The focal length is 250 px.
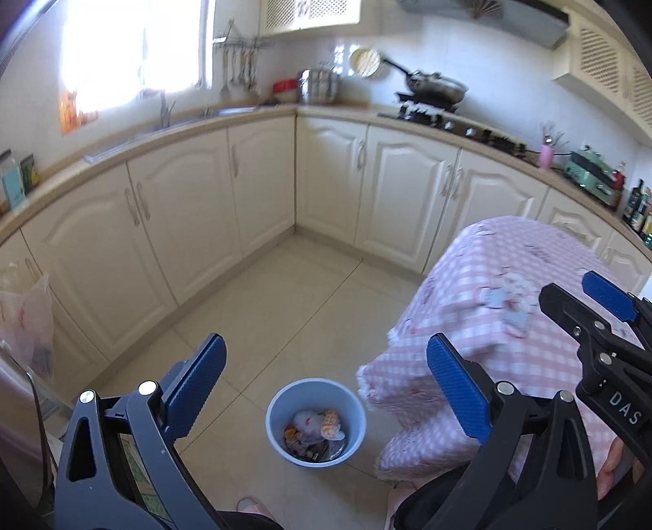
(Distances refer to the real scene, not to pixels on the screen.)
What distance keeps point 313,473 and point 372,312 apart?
75.1 cm

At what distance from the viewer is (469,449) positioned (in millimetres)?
234

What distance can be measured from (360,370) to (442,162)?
849 millimetres

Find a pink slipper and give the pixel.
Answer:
[253,506]

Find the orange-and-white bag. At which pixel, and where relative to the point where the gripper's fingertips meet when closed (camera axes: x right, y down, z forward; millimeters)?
(330, 422), offset (16, 432, 515)

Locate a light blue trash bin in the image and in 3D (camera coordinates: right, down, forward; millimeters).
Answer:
(277, 416), at (-134, 422, 606)

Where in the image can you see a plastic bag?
(29, 318)

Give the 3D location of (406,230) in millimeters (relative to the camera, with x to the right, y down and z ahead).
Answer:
(390, -171, 1170)

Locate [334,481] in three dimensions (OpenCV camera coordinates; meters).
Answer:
(0.030, 0.686, 0.579)

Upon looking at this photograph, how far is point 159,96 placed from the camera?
0.873 metres

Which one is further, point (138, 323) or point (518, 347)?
point (138, 323)

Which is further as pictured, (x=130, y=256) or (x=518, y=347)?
(x=130, y=256)

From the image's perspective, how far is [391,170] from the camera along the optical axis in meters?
1.045

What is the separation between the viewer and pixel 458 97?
909mm

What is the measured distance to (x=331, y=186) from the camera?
1280mm

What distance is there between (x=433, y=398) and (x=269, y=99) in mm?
1953

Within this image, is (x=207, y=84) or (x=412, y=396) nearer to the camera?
(x=412, y=396)

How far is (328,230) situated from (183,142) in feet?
3.082

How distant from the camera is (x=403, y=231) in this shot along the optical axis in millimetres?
1182

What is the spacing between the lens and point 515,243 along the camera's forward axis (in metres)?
0.361

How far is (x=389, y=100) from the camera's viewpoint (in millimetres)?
1323
